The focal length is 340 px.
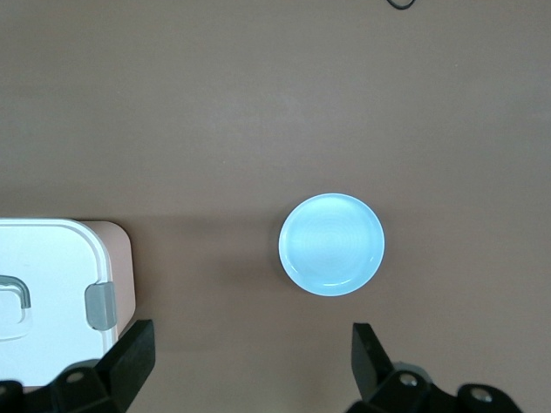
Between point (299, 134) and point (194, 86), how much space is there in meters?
0.195

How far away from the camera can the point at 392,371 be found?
0.114 metres

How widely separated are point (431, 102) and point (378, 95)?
0.299 ft

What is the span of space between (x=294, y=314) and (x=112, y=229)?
0.351m

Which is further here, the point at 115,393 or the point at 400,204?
the point at 400,204

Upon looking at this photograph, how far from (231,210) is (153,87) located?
24.8cm

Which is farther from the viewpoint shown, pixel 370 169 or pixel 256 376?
pixel 256 376

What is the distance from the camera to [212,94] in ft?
1.882

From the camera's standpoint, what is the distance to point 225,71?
568 mm

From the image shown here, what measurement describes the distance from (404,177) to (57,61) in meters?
0.624

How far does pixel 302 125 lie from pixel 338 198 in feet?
0.459

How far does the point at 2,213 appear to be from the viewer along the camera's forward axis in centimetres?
60.4

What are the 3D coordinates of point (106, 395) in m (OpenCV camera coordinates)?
(-0.054, 0.061, 0.107)

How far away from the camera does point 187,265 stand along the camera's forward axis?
0.615 m

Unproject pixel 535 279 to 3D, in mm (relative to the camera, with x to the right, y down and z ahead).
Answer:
(482, 135, 614)

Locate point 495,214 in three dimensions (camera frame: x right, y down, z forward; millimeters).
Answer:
(396, 15, 598)

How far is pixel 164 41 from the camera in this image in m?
0.563

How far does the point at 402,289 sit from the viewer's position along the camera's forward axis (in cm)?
61.9

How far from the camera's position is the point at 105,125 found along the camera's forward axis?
58.2 cm

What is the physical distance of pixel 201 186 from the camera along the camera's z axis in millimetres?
595

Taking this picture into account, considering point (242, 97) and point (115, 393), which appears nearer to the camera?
point (115, 393)
